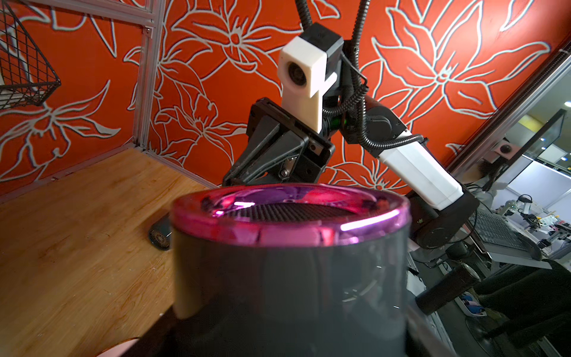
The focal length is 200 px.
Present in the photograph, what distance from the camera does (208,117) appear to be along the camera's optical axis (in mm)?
709

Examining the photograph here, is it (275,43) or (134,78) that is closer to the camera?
(275,43)

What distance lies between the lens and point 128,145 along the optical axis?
0.723 m

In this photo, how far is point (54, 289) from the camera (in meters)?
0.362

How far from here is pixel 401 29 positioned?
529 mm

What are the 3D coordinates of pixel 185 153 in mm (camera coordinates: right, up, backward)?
(-408, 69, -786)

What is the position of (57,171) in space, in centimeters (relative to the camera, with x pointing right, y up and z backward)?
(-61.8, 0.2, -53.4)

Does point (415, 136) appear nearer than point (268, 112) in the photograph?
No

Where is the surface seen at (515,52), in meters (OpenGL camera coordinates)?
(0.586, 0.292, -0.516)

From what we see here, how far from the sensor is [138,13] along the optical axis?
53.0 centimetres

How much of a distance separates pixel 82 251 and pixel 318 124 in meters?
0.550

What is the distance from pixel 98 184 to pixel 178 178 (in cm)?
20.4

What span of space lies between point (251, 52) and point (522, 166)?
0.837 m

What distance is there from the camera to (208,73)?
2.117 ft

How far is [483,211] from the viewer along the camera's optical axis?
26.74 inches

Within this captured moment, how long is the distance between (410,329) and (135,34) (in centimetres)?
81.1

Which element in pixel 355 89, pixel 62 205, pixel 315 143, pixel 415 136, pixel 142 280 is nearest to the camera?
pixel 315 143

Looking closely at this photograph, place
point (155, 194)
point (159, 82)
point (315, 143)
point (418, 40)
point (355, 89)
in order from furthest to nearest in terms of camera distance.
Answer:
point (159, 82) → point (155, 194) → point (418, 40) → point (355, 89) → point (315, 143)

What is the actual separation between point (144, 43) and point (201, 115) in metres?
0.241

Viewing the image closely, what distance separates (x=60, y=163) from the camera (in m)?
0.535

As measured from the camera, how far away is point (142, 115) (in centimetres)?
70.4

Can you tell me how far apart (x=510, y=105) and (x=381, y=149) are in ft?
1.870
